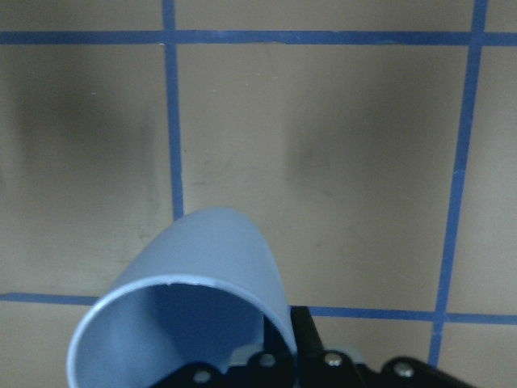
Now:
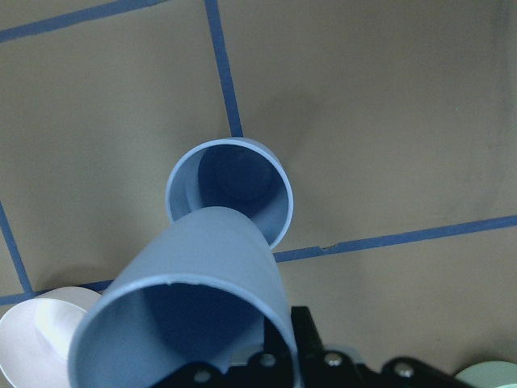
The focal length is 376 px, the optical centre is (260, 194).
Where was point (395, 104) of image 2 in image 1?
[56, 183]
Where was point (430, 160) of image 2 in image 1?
[87, 238]
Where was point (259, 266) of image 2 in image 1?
moved
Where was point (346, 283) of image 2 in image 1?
[17, 329]
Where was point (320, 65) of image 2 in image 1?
out of view
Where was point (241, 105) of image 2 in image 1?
out of view
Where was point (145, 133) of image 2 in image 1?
out of view
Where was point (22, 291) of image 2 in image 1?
out of view
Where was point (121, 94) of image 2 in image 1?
out of view
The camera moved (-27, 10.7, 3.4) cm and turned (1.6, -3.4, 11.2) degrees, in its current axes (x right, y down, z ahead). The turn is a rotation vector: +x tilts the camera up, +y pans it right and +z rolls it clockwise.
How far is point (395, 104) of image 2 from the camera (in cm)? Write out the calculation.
Match in image 1: (56, 183)
Lens distortion: small
Without the rotation = (56, 183) rotated by (-1.6, 3.4, -11.2) degrees = (86, 230)
Disparity in x = 86 - 395 = -309 px
Pixels from centre = 86 - 260 = -174 px
Depth = (focal length * move right - pixels from centre * move ahead) / disparity = (376 * (-27) - (-174) * 3.4) / (-309) = (-10152 - (-591.6)) / (-309) = -9560.4 / (-309) = 30.9 cm
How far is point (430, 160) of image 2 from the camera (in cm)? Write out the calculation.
Match in image 1: (87, 238)
Lens distortion: small
Without the rotation = (87, 238) rotated by (-1.6, 3.4, -11.2) degrees = (125, 277)
Disparity in x = 125 - 430 = -305 px
Pixels from centre = 125 - 260 = -135 px
Depth = (focal length * move right - pixels from centre * move ahead) / disparity = (376 * (-27) - (-135) * 3.4) / (-305) = (-10152 - (-459)) / (-305) = -9693 / (-305) = 31.8 cm
